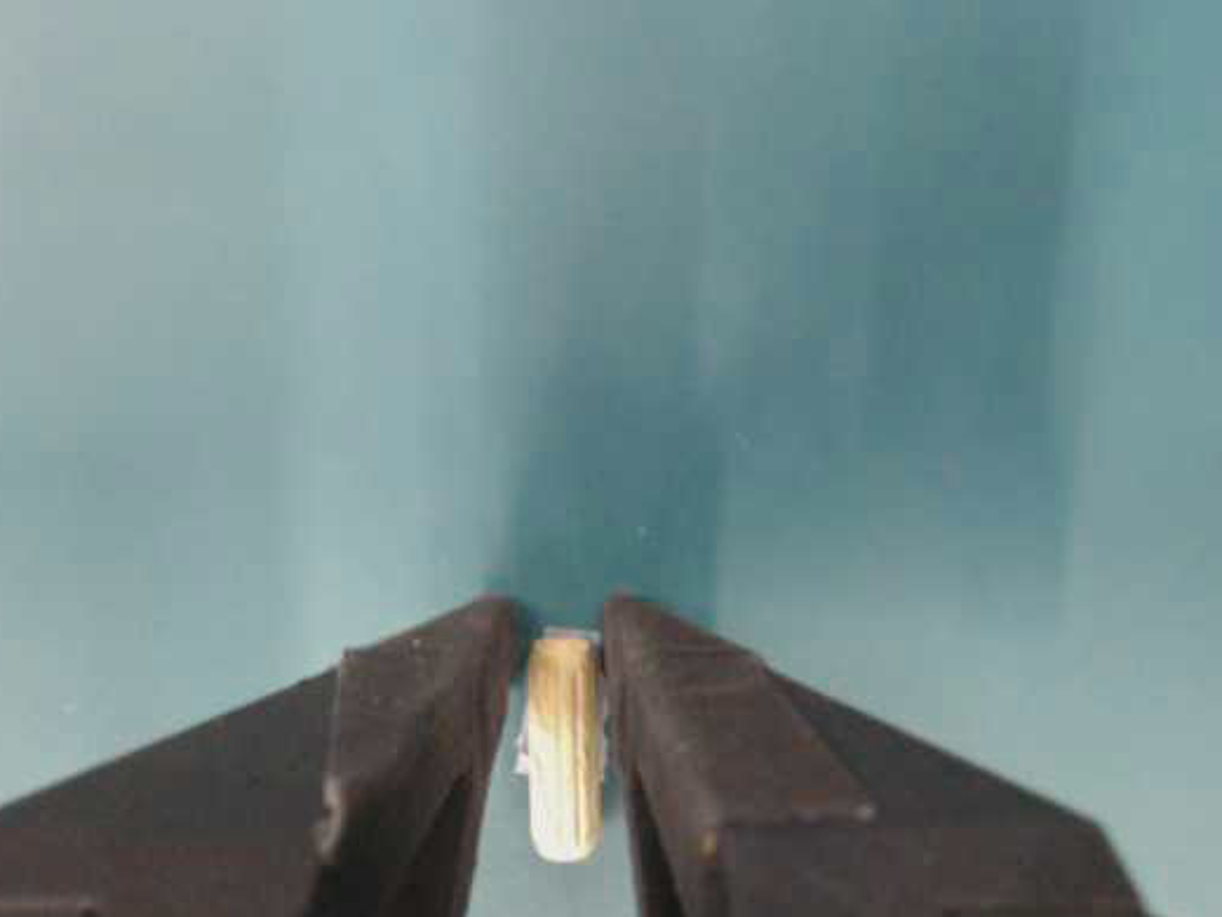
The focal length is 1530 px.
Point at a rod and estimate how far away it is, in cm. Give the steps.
Position in the image: (562, 744)
Opposite edges: (562, 628), (562, 864)
Size in pixels = 864 - 628 = 236 px
Physical size ≈ 2.9 cm
Distance = focal length × physical size / size in pixels = 1530 × 2.9 / 236 = 18.8 cm
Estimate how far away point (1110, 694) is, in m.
0.186
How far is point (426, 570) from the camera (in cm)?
18.6
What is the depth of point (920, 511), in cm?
18.1
